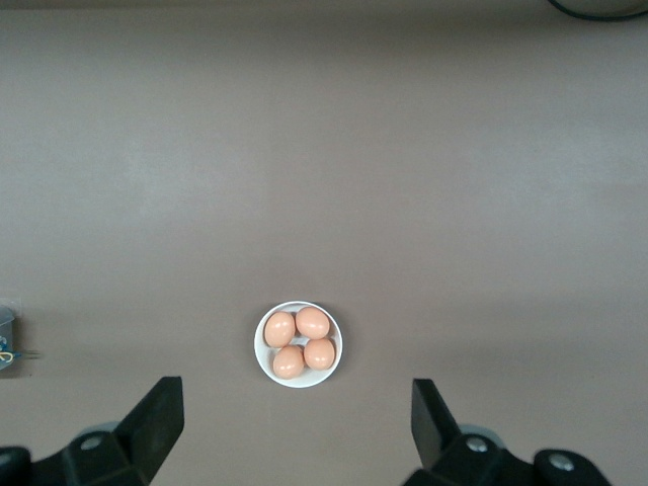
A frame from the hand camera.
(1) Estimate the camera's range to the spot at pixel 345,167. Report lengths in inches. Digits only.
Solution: 21.9
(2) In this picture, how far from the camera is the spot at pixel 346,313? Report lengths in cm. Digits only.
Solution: 56.7
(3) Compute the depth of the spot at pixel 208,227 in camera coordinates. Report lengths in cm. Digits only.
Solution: 56.7
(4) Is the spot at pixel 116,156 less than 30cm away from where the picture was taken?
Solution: Nope
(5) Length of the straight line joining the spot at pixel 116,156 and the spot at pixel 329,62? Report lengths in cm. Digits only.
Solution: 33.5
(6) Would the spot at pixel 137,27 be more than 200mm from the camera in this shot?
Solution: Yep
